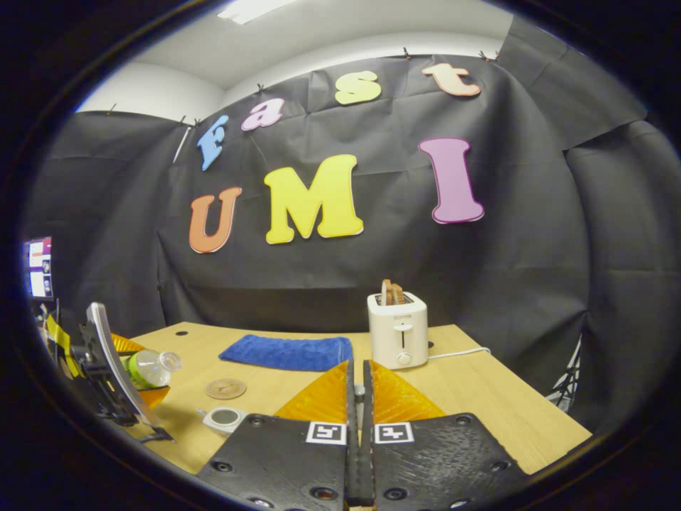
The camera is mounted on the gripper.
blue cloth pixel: <289, 353>
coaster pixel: <225, 388>
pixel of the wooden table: <494, 397>
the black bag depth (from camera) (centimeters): not in view
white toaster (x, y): <398, 331>
